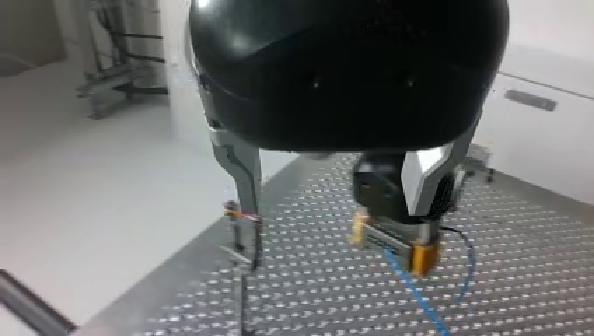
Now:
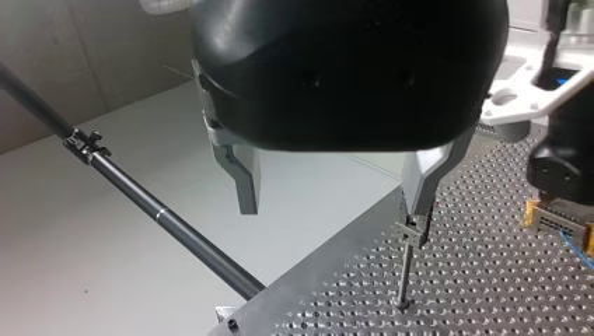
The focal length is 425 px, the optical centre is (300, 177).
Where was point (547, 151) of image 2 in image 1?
[367, 167]
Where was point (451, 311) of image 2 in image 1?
out of view
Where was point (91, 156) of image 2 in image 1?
out of view
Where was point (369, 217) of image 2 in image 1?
[210, 234]
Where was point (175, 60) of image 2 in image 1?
[12, 45]
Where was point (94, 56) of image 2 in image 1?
out of view
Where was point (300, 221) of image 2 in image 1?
[161, 230]
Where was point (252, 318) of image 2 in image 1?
out of view
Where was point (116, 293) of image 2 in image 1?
out of view
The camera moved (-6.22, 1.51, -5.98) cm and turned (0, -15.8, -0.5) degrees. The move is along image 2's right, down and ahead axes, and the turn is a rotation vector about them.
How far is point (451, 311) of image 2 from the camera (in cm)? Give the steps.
In image 1: out of view, so can't triangulate
Depth by eye ≈ 49.0 cm
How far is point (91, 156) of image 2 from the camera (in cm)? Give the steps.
In image 1: out of view, so can't triangulate
Depth by eye ≈ 83.7 cm
